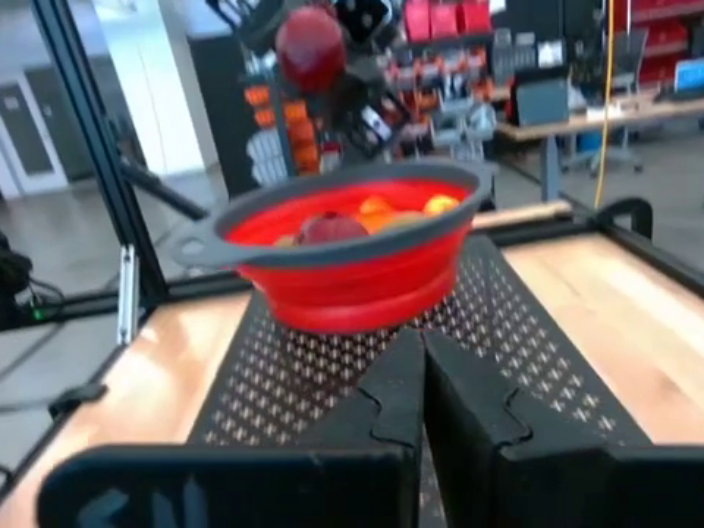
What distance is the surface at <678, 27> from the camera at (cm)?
443.1cm.
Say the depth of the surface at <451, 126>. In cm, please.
220.6cm.
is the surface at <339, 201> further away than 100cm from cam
No.
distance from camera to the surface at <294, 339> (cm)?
32.4cm.
